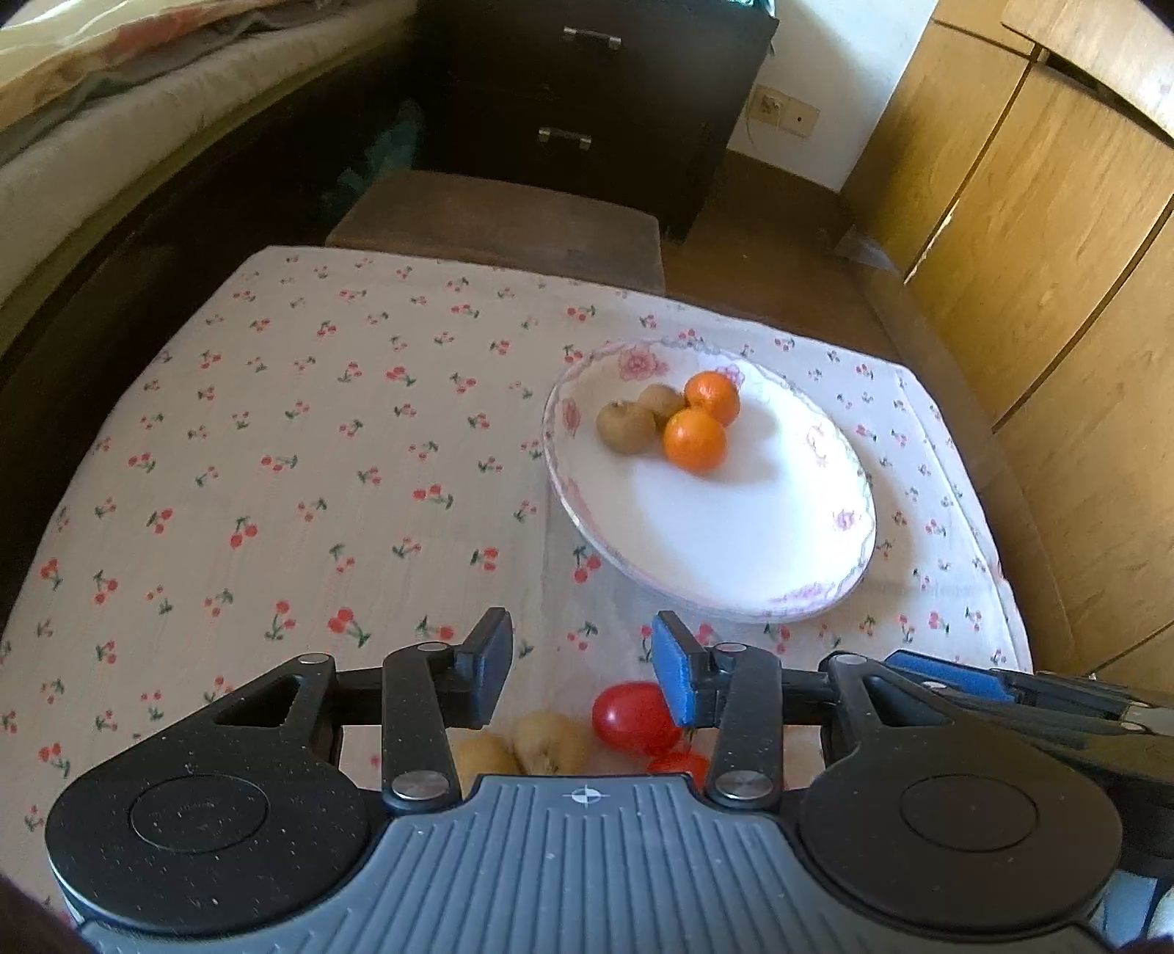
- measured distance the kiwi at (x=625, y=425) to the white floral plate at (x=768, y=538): 97 mm
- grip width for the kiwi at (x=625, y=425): 31 mm
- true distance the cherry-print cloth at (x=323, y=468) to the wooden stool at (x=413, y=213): 278 mm
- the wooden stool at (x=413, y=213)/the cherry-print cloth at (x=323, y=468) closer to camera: the cherry-print cloth
